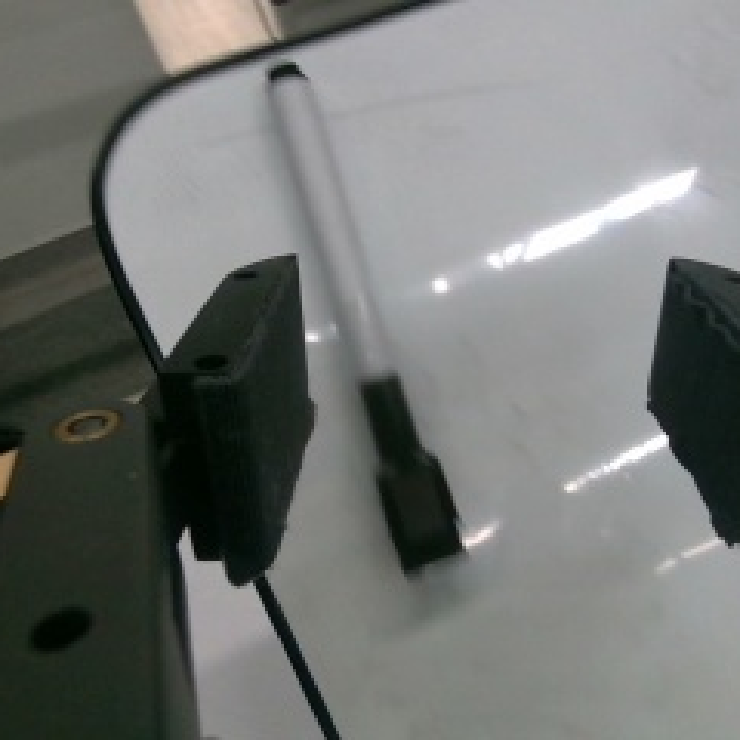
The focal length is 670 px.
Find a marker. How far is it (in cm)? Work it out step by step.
Pixel: (411, 485)
Opposite edges: (273, 70), (436, 558)
Size in pixels = sqrt((436 - 273)^2 + (558 - 70)^2) = 515 px
Real size ≈ 12.4 cm
Depth = focal length * real size / size in pixels = 670 * 12.4 / 515 = 16.1 cm
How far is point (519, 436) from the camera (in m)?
0.168
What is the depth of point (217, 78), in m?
0.159
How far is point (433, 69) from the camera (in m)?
0.169
